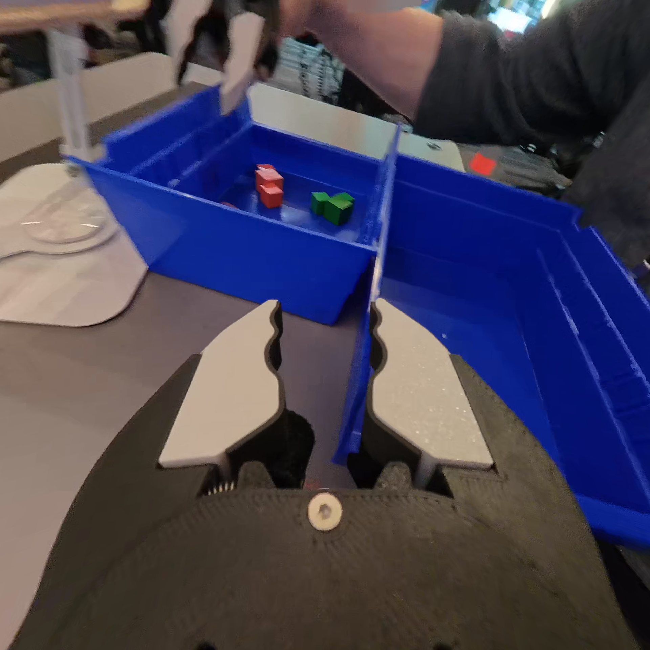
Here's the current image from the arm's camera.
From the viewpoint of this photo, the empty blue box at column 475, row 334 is 29.2 cm away.
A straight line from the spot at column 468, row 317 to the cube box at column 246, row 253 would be 24.6 cm long.
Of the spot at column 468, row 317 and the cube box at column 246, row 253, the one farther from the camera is the spot at column 468, row 317.
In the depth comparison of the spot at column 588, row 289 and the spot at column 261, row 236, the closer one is the spot at column 261, row 236.
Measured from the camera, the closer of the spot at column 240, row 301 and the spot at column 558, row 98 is the spot at column 240, row 301.
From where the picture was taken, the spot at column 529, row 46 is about 30.3 cm away.
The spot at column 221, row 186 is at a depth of 34.9 cm.
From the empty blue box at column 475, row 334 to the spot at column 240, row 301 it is 24.7 cm.
